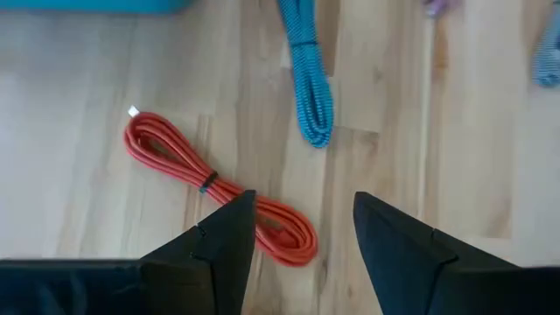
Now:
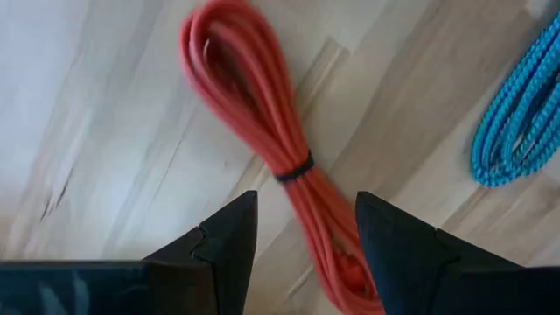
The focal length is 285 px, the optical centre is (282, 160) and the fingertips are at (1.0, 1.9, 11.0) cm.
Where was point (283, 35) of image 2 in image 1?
[175, 121]
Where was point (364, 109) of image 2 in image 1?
[235, 138]
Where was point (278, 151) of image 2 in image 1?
[196, 175]
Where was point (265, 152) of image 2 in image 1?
[190, 177]
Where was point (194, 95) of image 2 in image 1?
[139, 164]
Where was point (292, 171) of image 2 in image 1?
[206, 181]
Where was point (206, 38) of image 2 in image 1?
[138, 135]
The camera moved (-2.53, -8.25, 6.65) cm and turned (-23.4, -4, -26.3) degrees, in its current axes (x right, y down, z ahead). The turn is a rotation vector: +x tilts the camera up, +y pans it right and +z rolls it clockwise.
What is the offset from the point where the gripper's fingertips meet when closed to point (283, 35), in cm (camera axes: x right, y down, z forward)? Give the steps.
Match in image 1: (175, 121)
Lens distortion: small
Without the rotation = (175, 121) rotated by (23.4, 4, 26.3) degrees = (241, -56)
Parallax in y = -56 − 35 = -91 px
Pixels from centre = -56 − 160 = -216 px
Depth = (focal length × move down − pixels from centre × move ahead) / parallax = (285 × (-8.25) − (-216) × 6.65) / (-91) = (-2351.25 − (-1436.4)) / (-91) = -914.85 / (-91) = 10.1 cm
Right of the camera = (x − centre x) × depth / focal length = (283 − 282) × 10.1 / 285 = 0.0 cm
Down from the camera = (y − centre y) × depth / focal length = (35 − 160) × 10.1 / 285 = -4.4 cm
From the fingertips = (right, down, depth) − fingertips = (0.0, -4.4, 10.1) − (1.0, 1.9, 11.0) = (-1.0, -6.3, -0.9) cm
Between the fingers? no
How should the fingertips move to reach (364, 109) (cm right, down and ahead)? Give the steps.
Match in image 1: (235, 138)
Lens distortion: small
Without the rotation = (235, 138) rotated by (23.4, 4, 26.3) degrees = (295, -3)
Parallax in y = -3 − 109 = -112 px
Pixels from centre = -3 − 160 = -163 px
Depth = (focal length × move down − pixels from centre × move ahead) / parallax = (285 × (-8.25) − (-163) × 6.65) / (-112) = (-2351.25 − (-1083.95)) / (-112) = -1267.3 / (-112) = 11.3 cm
Right of the camera = (x − centre x) × depth / focal length = (364 − 282) × 11.3 / 285 = 3.3 cm
Down from the camera = (y − centre y) × depth / focal length = (109 − 160) × 11.3 / 285 = -2.0 cm
From the fingertips = (right, down, depth) − fingertips = (3.3, -2.0, 11.3) − (1.0, 1.9, 11.0) = (2.3, -3.9, 0.3) cm
Between the fingers? no
